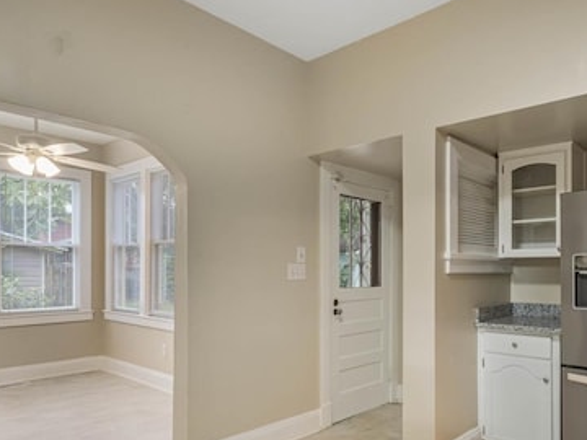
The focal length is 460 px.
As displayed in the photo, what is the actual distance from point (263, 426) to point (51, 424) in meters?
1.96

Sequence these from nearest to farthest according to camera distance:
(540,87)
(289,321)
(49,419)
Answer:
(540,87)
(289,321)
(49,419)

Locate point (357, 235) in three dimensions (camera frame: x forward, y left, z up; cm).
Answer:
(416, -61, -15)

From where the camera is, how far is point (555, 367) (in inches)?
105

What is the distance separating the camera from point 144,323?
5.47 m

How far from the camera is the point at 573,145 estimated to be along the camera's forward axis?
2962mm

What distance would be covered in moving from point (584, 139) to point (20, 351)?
606cm

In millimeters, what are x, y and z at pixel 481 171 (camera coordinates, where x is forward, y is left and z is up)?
(3222, -1386, 350)

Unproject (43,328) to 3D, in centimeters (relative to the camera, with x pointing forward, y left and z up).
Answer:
(583, 285, -131)

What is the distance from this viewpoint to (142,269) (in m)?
5.56

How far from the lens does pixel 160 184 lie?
5.59 meters

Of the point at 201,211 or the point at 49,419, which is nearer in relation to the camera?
the point at 201,211

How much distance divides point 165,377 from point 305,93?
333 cm

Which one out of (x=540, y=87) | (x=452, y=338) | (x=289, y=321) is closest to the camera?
(x=540, y=87)

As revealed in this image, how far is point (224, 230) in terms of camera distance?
321 centimetres

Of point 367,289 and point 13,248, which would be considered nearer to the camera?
point 367,289

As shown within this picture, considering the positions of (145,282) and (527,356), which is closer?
(527,356)

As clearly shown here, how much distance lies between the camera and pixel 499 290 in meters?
3.38

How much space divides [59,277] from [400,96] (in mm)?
4907

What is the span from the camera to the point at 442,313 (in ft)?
9.17

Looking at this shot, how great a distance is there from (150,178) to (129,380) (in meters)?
2.35

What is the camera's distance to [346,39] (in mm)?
3424

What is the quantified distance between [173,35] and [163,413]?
317 centimetres
